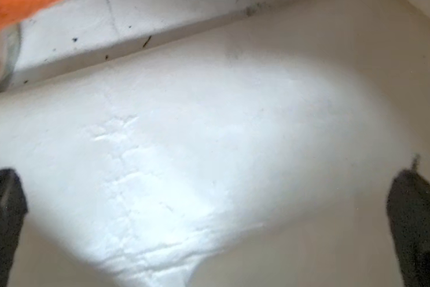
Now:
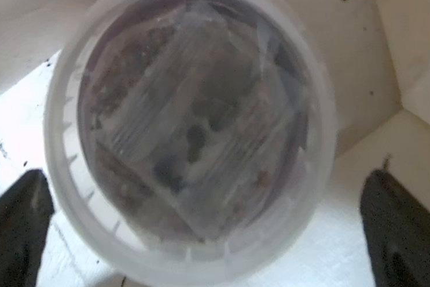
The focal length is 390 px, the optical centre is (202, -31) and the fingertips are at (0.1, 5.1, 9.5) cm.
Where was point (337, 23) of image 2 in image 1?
out of view
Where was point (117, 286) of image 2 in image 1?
[140, 44]
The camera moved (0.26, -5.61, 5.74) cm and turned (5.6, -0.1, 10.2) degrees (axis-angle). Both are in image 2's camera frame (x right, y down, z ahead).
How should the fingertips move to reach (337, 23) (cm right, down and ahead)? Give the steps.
In image 1: out of view, so can't triangulate
Depth by eye ≈ 15.5 cm
Right of the camera ≈ 5.4 cm
Down from the camera ≈ 2.0 cm
Offset = (right, down, depth) - fingertips = (5.4, 2.0, 15.5) - (0.1, 5.1, 9.5) = (5.3, -3.1, 6.0) cm
Would closing now pinch that exact spot? no
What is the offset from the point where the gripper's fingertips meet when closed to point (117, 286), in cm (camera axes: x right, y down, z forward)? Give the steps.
In image 1: (140, 44)
Lens distortion: small
Without the rotation = (140, 44) rotated by (-5.6, 0.1, -10.2) degrees = (157, 94)
Disparity in y = 94 - 286 = -192 px
Pixels from centre = 94 - (-31) = 125 px
Depth = (focal length × move down - pixels from centre × move ahead) / disparity = (390 × (-5.61) - 125 × 5.74) / (-192) = (-2187.9 - 717.5) / (-192) = -2905.4 / (-192) = 15.1 cm
Right of the camera ≈ -3.3 cm
Down from the camera ≈ 11.4 cm
Offset = (right, down, depth) - fingertips = (-3.3, 11.4, 15.1) - (0.1, 5.1, 9.5) = (-3.4, 6.3, 5.6) cm
Would closing now pinch that exact spot? no
